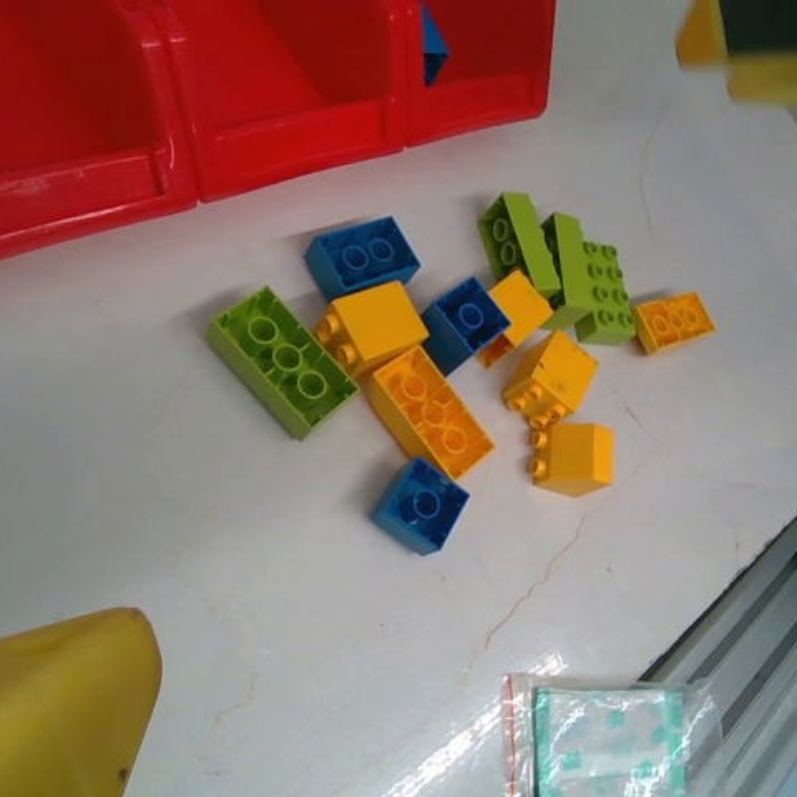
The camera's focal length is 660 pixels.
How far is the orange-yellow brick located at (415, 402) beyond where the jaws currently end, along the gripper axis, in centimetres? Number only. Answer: 21.2
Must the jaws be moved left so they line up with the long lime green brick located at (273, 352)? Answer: Yes.
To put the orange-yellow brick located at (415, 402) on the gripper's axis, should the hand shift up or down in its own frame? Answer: down
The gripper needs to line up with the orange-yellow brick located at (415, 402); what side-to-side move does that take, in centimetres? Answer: 2.9 to the left
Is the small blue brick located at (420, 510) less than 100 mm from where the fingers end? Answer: No.
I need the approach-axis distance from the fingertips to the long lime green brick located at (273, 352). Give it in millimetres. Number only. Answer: 201
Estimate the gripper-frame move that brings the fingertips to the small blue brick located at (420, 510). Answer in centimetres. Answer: 2.6 to the left, 10.4 down, 17.8 forward
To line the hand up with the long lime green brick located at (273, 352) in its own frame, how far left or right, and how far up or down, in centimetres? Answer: 9.1 to the left, 3.6 down
